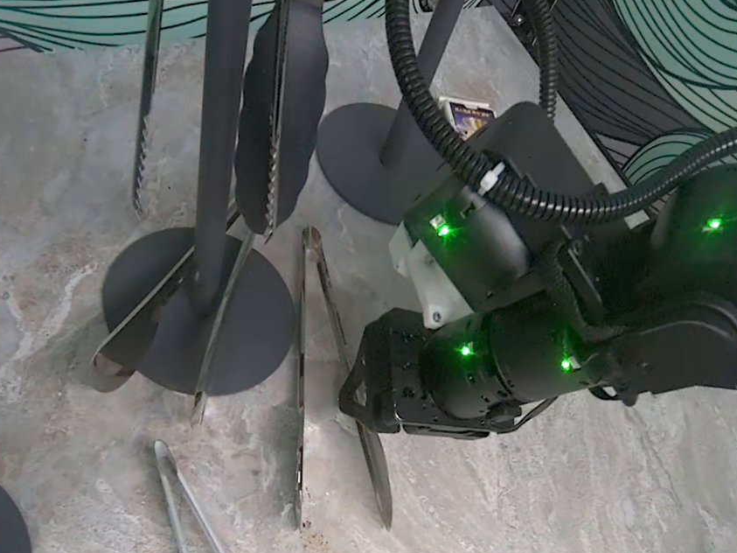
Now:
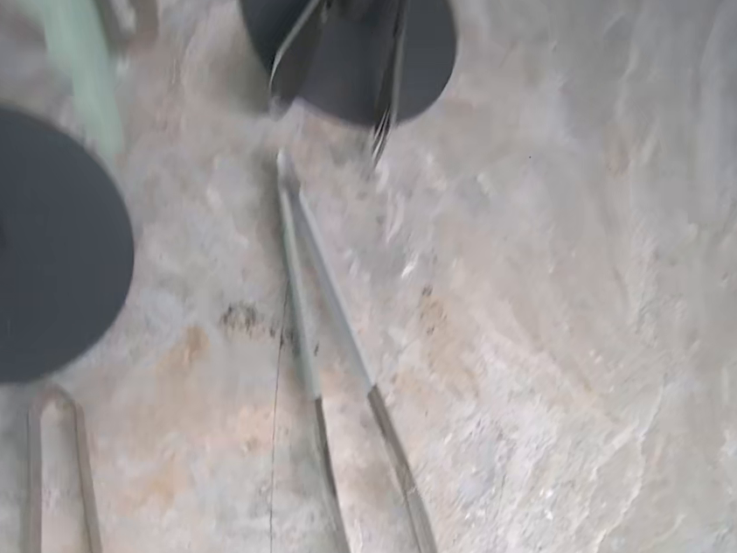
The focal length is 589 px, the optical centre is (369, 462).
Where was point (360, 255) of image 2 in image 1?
[241, 507]
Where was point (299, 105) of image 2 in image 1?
[172, 392]
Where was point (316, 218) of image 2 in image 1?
[195, 485]
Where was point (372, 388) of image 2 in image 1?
out of view
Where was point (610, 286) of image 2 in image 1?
[468, 482]
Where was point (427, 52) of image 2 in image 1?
[278, 327]
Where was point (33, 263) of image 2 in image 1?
out of view
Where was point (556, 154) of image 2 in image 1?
hidden
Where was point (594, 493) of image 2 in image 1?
out of view
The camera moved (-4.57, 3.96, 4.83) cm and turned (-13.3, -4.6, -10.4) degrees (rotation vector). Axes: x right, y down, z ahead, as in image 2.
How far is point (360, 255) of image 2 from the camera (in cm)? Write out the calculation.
In image 1: (241, 507)
Lens distortion: small, but non-square pixels can throw off triangulation
Depth by eye ≈ 36.0 cm
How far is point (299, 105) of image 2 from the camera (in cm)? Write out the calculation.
In image 1: (172, 392)
Lens distortion: small, but non-square pixels can throw off triangulation
Depth by eye ≈ 36.0 cm
